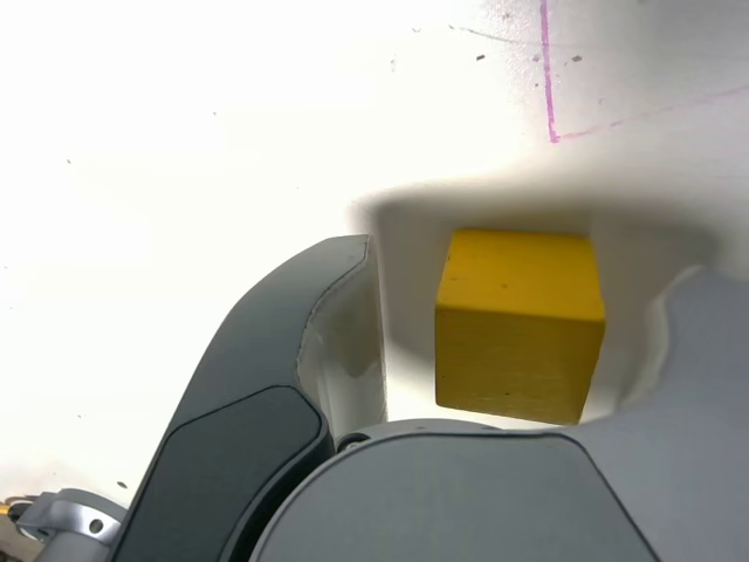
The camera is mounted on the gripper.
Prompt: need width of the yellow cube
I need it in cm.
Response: roughly 4.0 centimetres

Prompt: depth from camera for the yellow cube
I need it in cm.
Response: roughly 11.2 centimetres

